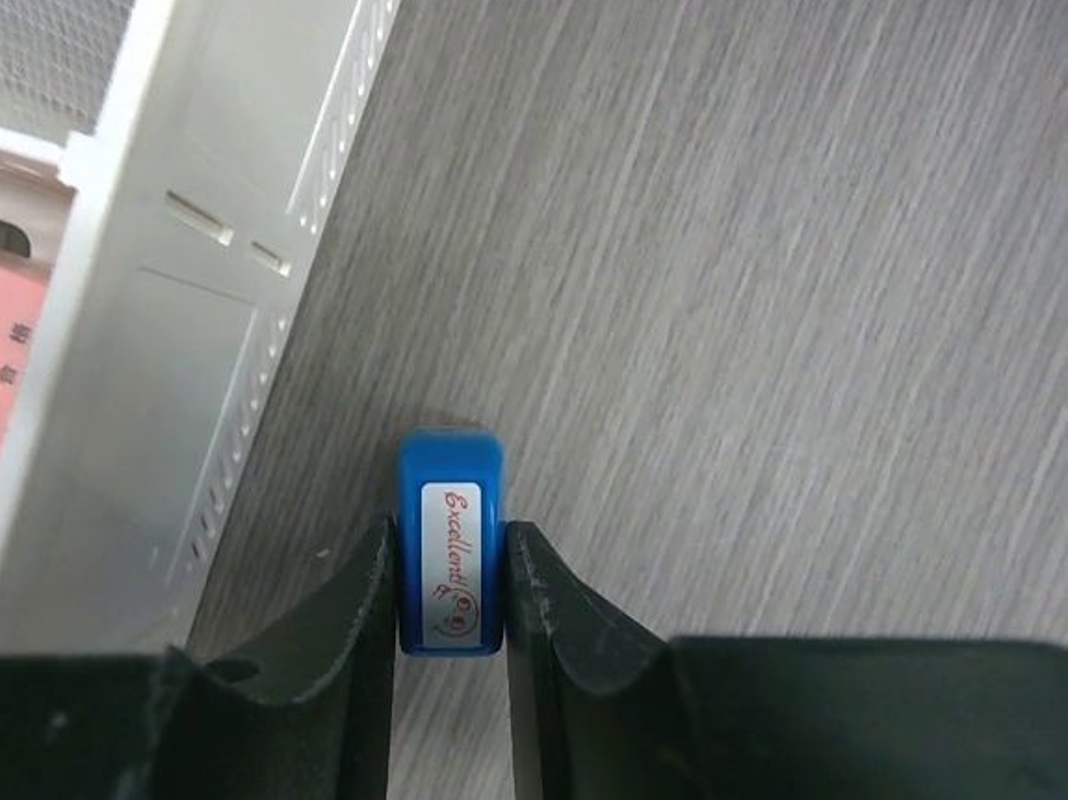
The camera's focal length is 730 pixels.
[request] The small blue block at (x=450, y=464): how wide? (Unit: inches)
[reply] 0.7 inches
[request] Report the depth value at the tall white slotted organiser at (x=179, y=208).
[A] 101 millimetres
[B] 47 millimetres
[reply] A
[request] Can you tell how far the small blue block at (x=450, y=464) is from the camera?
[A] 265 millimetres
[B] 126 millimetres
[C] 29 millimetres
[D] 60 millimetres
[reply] B
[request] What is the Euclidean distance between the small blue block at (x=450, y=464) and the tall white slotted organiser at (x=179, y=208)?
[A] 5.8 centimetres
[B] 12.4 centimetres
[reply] A
